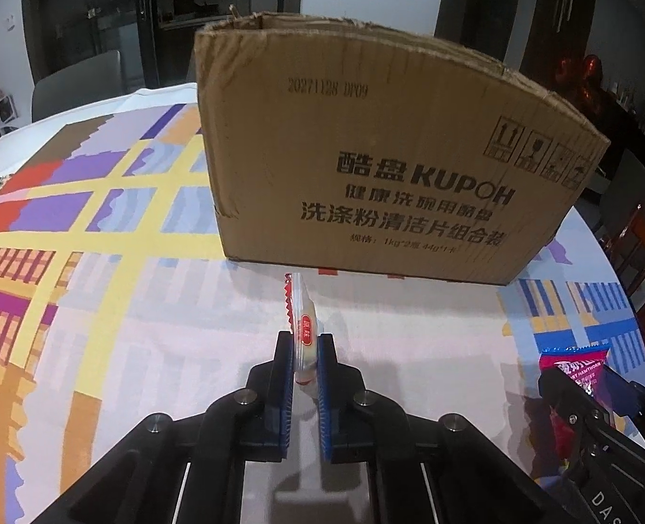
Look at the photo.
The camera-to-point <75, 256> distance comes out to 0.186m.
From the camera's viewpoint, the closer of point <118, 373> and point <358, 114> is point <358, 114>.
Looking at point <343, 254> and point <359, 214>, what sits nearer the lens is point <359, 214>.
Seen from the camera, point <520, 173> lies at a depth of 0.127m.
